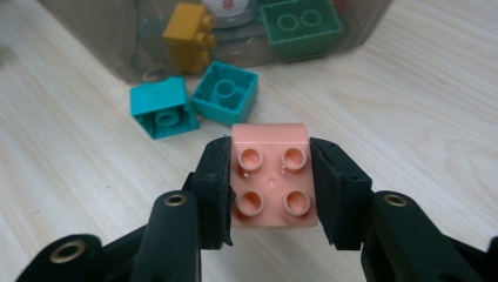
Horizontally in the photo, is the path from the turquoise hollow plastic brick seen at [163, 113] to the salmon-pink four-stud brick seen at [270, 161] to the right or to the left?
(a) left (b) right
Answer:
(b) right
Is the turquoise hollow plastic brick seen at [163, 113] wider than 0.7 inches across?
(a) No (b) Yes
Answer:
(b) Yes
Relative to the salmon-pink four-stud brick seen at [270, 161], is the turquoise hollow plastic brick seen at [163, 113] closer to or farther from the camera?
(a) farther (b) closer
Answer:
(a) farther
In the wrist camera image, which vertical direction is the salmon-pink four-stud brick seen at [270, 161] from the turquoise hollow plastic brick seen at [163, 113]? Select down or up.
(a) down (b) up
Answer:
(a) down
